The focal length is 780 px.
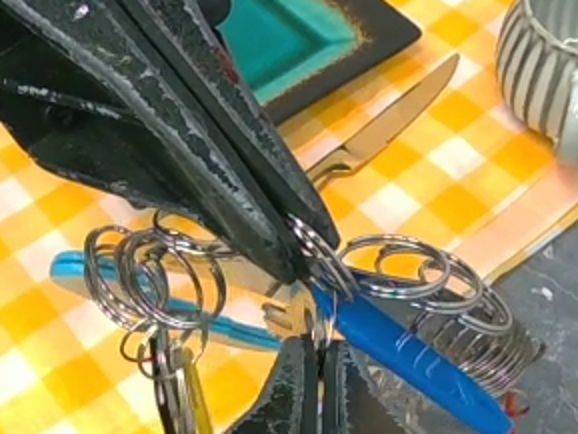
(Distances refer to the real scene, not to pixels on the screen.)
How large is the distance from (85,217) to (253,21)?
0.562ft

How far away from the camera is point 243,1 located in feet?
1.717

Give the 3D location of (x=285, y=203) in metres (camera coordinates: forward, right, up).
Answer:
(0.131, 0.000, 0.002)

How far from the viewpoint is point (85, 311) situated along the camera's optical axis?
40.2 centimetres

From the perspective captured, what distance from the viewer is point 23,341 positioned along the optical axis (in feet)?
1.290

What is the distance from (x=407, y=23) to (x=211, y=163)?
0.381m

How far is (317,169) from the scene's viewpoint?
1.458 feet

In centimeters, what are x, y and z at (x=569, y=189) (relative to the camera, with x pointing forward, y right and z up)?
(42.2, 15.4, 1.5)

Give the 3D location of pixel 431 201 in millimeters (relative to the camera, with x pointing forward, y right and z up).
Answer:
(425, 78, 8)

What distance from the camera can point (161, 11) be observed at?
0.128 meters

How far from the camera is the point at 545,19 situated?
0.435 metres

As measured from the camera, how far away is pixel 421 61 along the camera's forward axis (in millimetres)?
488

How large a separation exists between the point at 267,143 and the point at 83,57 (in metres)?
0.032

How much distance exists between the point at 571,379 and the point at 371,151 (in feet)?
0.551

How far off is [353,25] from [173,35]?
14.92 inches

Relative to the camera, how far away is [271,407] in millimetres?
109

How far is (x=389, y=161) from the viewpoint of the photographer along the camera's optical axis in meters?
0.445
